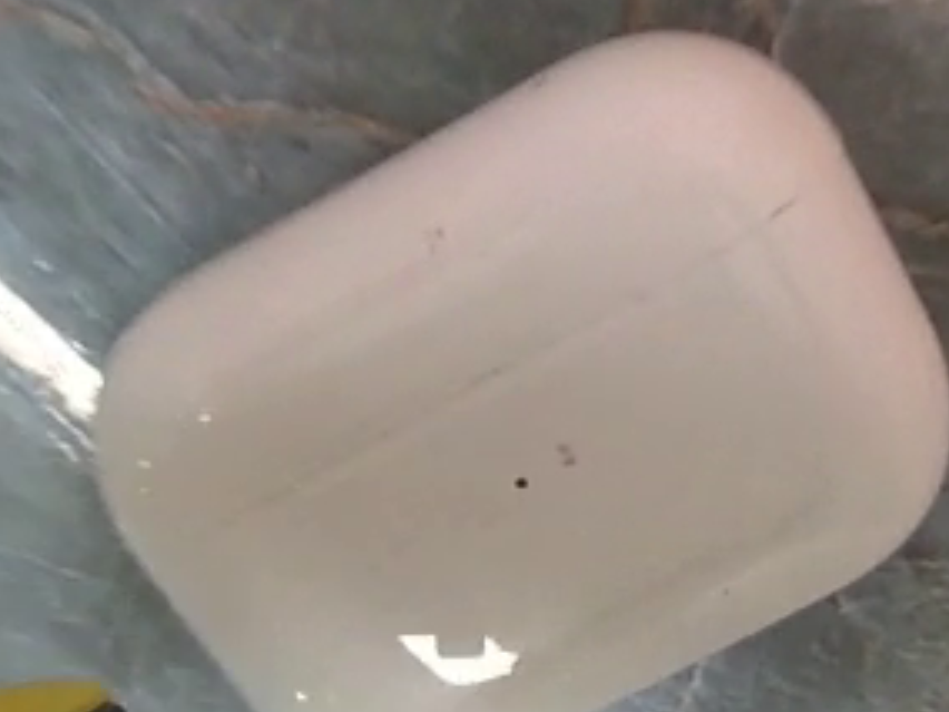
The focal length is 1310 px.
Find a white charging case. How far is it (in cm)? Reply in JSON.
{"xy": [573, 396], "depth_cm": 9.0}
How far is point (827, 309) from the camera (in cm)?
9.0
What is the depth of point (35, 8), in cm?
10.2
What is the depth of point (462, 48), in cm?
10.3
